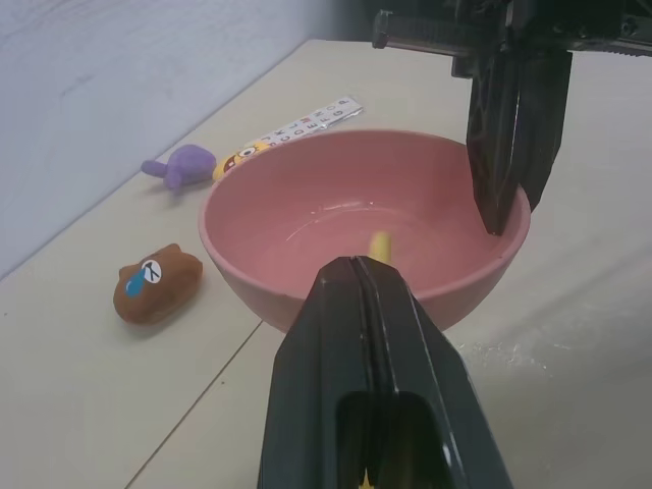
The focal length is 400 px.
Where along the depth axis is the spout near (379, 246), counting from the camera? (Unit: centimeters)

19

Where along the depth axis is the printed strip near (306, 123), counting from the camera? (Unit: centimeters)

64

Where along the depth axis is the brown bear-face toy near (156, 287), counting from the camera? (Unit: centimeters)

39

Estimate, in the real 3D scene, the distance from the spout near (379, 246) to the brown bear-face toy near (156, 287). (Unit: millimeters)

283

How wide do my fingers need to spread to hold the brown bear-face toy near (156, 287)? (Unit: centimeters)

6

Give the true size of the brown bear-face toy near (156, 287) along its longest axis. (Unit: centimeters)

9

